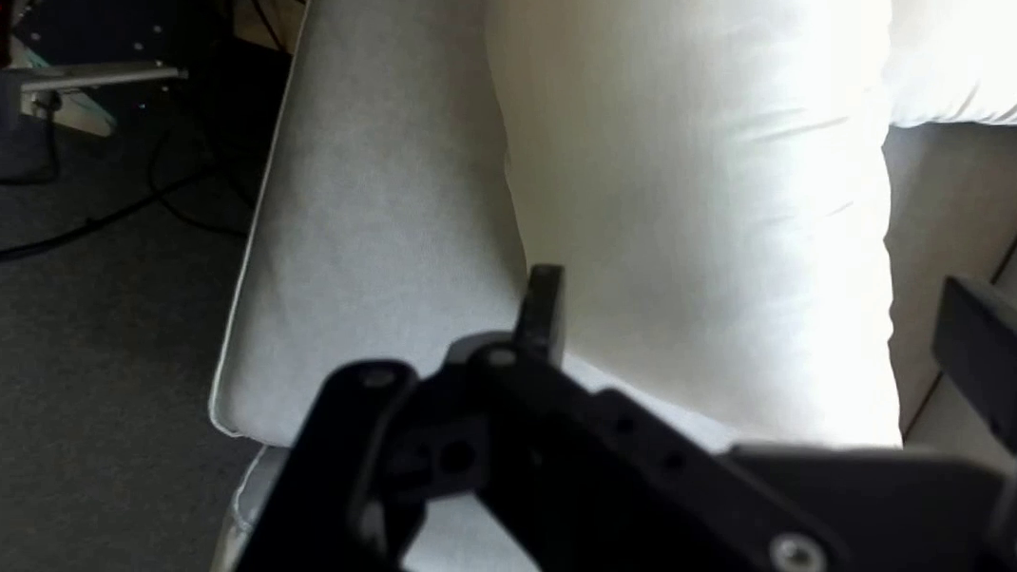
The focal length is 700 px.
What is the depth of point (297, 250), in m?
0.540
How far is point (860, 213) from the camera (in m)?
0.357
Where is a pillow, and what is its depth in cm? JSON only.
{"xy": [689, 0], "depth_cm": 31.5}
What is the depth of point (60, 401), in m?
0.998
